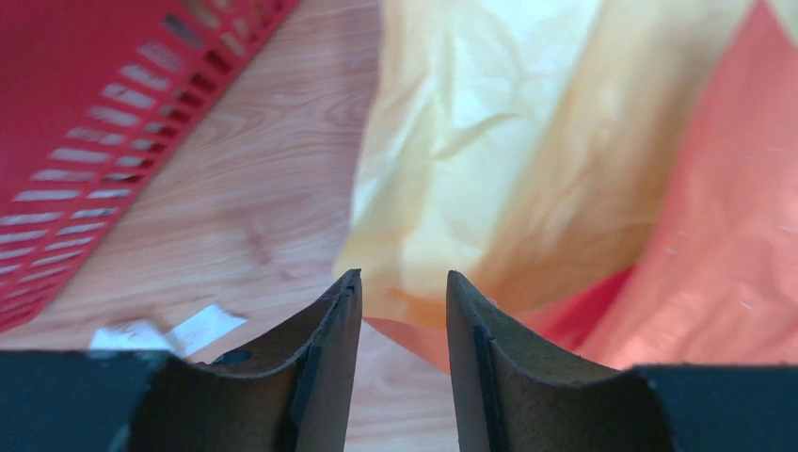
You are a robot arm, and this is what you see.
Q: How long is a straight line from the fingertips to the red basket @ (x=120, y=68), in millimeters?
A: 186 millimetres
